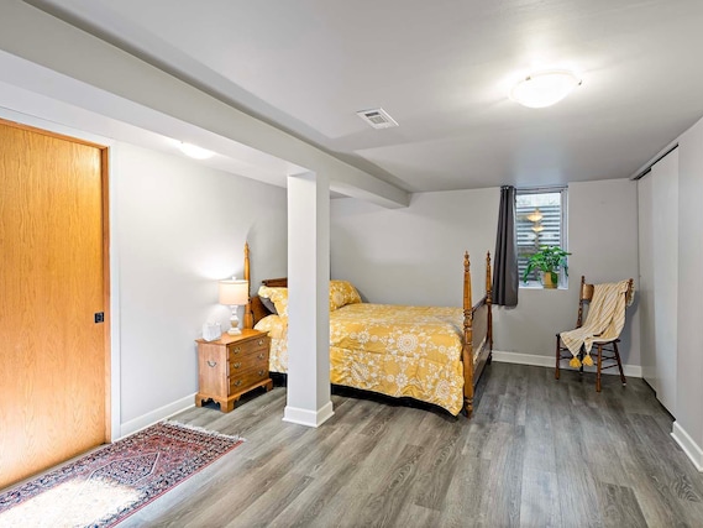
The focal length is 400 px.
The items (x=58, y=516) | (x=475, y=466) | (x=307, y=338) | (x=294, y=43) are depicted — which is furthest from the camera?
(x=307, y=338)

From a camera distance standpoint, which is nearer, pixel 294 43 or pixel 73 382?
pixel 294 43

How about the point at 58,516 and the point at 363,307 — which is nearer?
the point at 58,516

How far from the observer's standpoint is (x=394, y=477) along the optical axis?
2.48m

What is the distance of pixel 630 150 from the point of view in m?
3.30

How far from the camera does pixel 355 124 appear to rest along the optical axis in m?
2.60

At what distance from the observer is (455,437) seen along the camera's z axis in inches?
119

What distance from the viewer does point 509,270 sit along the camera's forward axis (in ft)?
16.2

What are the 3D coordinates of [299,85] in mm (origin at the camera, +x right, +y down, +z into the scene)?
(-264, -904, 2021)

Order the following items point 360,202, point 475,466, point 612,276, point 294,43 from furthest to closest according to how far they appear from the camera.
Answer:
1. point 360,202
2. point 612,276
3. point 475,466
4. point 294,43

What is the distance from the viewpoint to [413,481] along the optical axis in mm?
2442

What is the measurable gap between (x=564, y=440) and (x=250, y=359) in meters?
2.72

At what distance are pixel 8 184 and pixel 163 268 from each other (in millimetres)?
1219

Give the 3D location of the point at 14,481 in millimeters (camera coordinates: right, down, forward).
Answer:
(-2069, 1334, 2436)

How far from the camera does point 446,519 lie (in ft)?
6.85

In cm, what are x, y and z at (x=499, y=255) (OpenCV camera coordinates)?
(185, -11, 497)

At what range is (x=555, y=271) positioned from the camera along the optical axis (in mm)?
4934

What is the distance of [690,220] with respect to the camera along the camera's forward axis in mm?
2742

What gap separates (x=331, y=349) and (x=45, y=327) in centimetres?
228

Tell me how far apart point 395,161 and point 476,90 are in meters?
1.58

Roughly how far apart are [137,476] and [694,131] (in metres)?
4.24

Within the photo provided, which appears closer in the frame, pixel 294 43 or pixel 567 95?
pixel 294 43

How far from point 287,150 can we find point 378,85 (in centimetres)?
98
